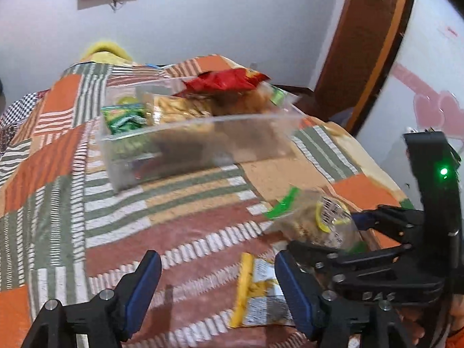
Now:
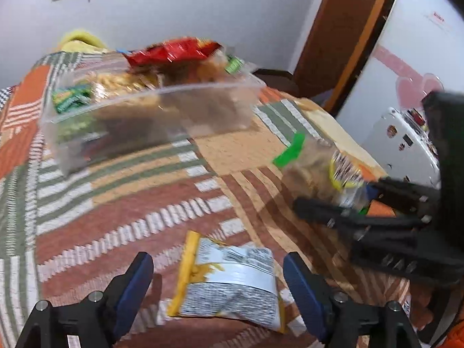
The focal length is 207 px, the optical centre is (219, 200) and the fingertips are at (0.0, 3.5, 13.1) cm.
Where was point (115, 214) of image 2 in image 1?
[175, 233]
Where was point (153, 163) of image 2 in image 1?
[205, 185]
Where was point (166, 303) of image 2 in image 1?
[227, 313]
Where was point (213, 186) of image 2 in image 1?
[263, 210]
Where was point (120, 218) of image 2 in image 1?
[180, 237]
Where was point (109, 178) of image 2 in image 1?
[164, 198]
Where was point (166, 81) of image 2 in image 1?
[214, 106]
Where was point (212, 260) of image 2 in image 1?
[269, 277]
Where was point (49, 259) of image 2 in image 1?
[104, 273]
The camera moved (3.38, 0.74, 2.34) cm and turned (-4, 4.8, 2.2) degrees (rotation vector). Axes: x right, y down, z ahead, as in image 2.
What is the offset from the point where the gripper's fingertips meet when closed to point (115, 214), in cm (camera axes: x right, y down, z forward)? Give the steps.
Same point in image 1: (175, 233)
Lens distortion: too large to triangulate
Depth by eye ≈ 16.5 cm
Right of the camera ≈ -9.1 cm
Down from the camera ≈ 1.2 cm
From the fingertips = (right, down, depth) − fingertips = (-9.1, 1.2, 16.5) − (0.0, 3.5, 13.1) = (-9.1, -2.3, 3.4) cm
If I closed now, would that point be between the fingertips? no
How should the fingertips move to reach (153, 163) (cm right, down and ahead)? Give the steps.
Same point in image 1: (205, 185)
Lens distortion: too large to triangulate
Depth by eye ≈ 20.8 cm
Right of the camera ≈ -6.9 cm
Down from the camera ≈ -3.9 cm
From the fingertips = (right, down, depth) − fingertips = (-6.9, -3.9, 20.8) − (0.0, 3.5, 13.1) = (-6.9, -7.4, 7.7) cm
If I closed now, would that point be between the fingertips? no
